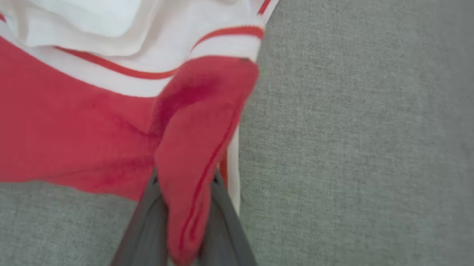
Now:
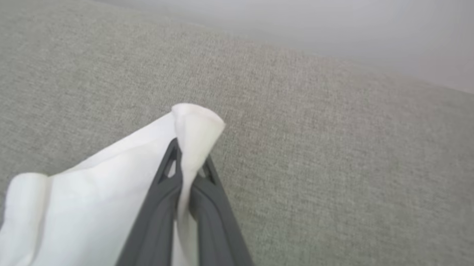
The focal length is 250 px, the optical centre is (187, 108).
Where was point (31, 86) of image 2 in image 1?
out of view
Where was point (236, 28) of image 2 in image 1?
out of view
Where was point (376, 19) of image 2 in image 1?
out of view
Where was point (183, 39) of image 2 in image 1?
out of view
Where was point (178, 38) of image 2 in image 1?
out of view
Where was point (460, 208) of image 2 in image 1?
out of view
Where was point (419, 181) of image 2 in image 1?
out of view
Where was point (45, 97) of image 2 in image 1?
out of view
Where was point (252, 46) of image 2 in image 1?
out of view
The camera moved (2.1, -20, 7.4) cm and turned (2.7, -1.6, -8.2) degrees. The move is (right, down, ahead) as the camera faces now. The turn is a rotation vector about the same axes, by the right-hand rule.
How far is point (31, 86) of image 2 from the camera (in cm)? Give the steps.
Match in image 1: out of view, so can't triangulate
Estimated depth: about 16.5 cm
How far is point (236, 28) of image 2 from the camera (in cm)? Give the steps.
Match in image 1: out of view, so can't triangulate
Estimated depth: about 38.6 cm
